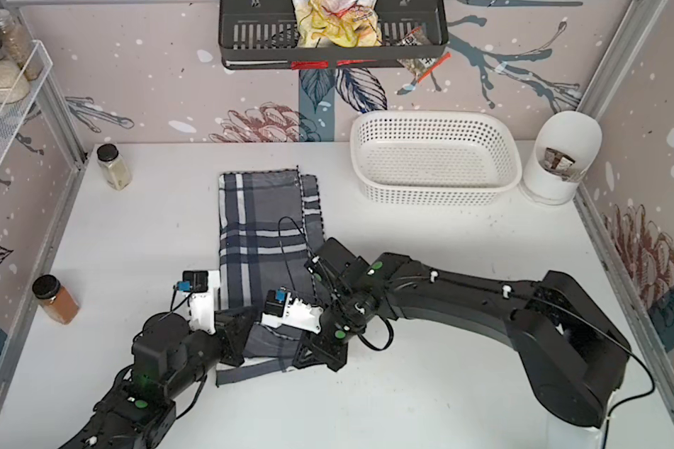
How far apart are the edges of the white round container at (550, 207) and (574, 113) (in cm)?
20.4
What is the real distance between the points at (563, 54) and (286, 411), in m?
0.924
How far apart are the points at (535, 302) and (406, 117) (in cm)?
74.2
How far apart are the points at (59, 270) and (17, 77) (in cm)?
40.4
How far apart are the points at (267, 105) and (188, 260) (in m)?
0.409
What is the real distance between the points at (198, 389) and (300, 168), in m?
0.566
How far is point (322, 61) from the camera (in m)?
0.921
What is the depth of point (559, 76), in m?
1.162
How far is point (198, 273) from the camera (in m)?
0.738
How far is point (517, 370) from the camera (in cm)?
51.7
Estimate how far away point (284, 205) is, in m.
1.129
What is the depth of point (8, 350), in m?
0.978
